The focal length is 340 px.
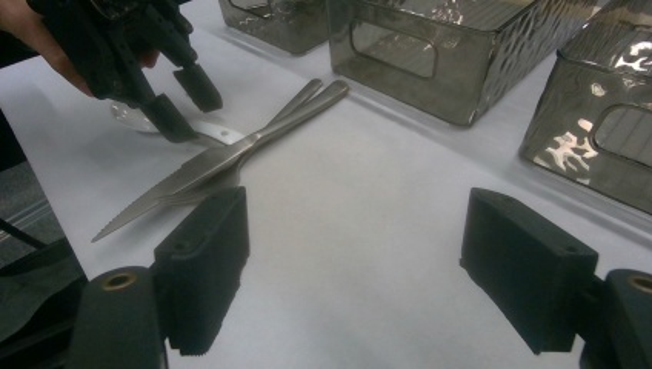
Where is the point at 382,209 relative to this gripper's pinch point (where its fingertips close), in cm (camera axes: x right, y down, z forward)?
(2.8, 1.0, 10.5)

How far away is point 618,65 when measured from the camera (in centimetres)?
29.9

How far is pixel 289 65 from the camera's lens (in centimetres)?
35.4

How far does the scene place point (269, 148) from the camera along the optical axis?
0.267 metres

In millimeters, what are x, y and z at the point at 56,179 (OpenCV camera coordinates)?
(-216, -4, 266)

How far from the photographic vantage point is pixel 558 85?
7.36 inches

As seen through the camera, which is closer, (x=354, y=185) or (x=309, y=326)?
(x=309, y=326)

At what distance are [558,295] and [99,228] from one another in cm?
25.9

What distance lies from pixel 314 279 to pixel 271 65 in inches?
9.93

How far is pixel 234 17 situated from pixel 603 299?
44.0cm

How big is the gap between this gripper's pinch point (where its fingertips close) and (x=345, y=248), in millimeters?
94

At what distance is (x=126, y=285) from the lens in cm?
6.3

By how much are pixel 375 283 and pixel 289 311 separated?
0.161 ft

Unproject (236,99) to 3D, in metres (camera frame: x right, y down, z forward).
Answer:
(-0.086, -0.082, 0.320)

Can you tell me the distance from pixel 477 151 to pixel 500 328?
0.419 ft

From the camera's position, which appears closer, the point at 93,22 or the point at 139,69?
the point at 93,22

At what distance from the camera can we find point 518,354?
0.509 feet

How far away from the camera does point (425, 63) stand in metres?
0.249

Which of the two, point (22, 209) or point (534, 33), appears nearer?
point (534, 33)

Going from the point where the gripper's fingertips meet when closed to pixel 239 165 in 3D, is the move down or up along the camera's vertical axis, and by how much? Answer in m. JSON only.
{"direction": "up", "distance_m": 0.021}

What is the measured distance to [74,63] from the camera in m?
0.201

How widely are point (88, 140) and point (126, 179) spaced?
7.7 centimetres

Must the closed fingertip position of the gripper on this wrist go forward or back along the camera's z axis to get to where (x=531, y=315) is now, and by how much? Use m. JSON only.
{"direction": "back", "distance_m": 0.037}

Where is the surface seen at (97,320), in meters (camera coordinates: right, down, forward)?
(-0.037, 0.022, 0.054)

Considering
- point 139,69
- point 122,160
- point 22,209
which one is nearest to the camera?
point 139,69

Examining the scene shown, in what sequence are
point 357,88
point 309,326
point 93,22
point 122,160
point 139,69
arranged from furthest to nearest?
1. point 357,88
2. point 122,160
3. point 139,69
4. point 93,22
5. point 309,326

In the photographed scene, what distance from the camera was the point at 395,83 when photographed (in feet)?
0.920
